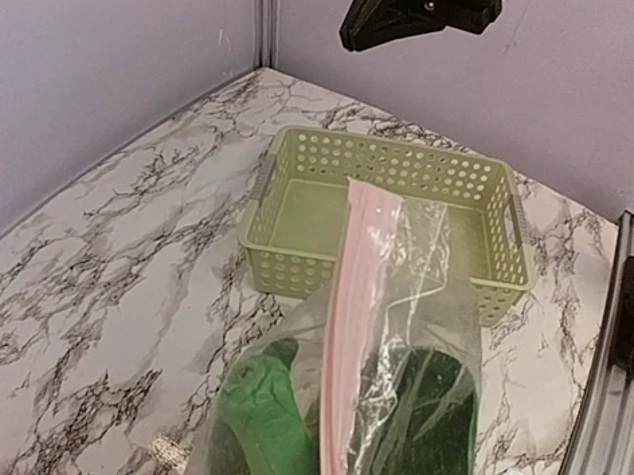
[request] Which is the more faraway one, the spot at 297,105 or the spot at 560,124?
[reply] spot at 297,105
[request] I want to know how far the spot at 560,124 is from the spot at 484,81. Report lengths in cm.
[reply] 13.9
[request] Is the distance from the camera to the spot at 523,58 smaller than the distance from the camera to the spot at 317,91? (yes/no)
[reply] yes
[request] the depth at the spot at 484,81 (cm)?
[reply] 66.0
